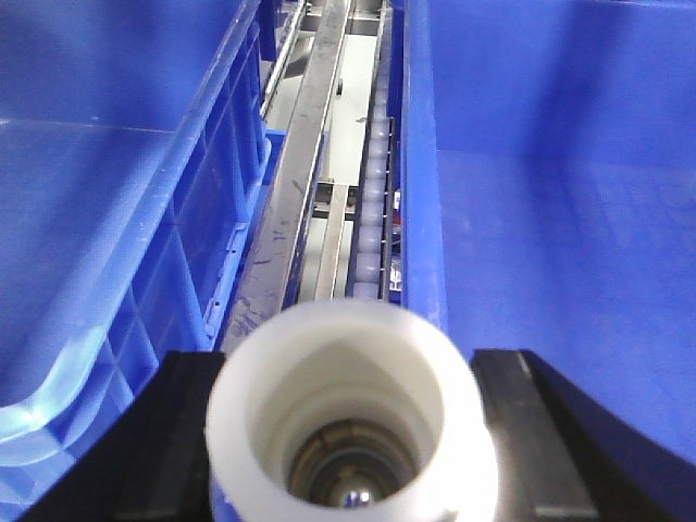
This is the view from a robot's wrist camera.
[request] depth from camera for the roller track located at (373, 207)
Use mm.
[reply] 535 mm from the camera.
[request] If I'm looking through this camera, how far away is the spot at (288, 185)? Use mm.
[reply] About 506 mm from the camera.
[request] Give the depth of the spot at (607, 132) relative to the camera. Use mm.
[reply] It's roughly 527 mm from the lens.
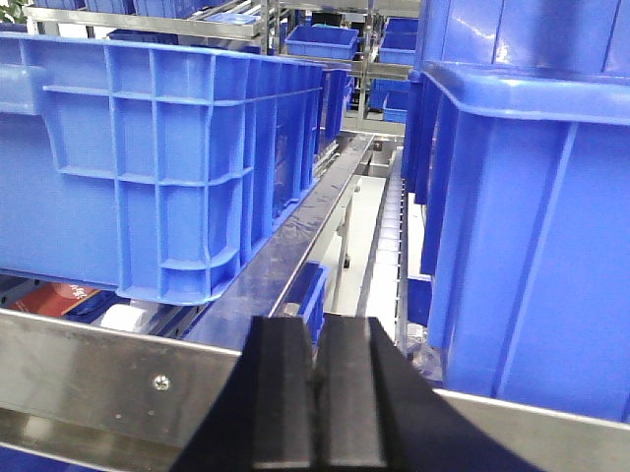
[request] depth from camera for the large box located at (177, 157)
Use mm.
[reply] 294 mm from the camera.
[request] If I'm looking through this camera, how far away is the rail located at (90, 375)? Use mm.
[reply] About 262 mm from the camera.
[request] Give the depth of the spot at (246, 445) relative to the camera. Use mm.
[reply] It's roughly 71 mm from the lens.
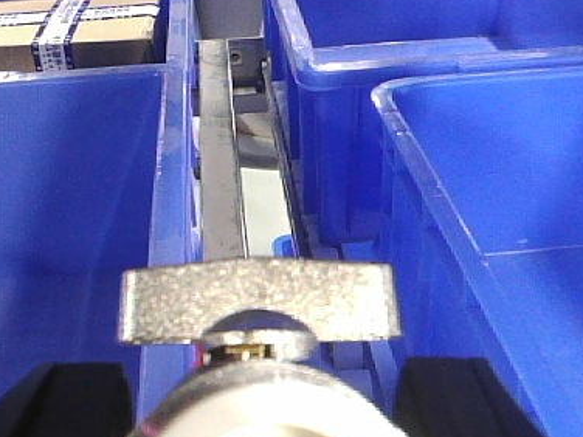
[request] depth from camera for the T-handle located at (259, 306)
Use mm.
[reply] 123 mm from the camera.
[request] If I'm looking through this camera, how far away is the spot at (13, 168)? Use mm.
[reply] About 547 mm from the camera.
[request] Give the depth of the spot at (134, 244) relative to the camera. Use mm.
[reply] It's roughly 600 mm from the lens.
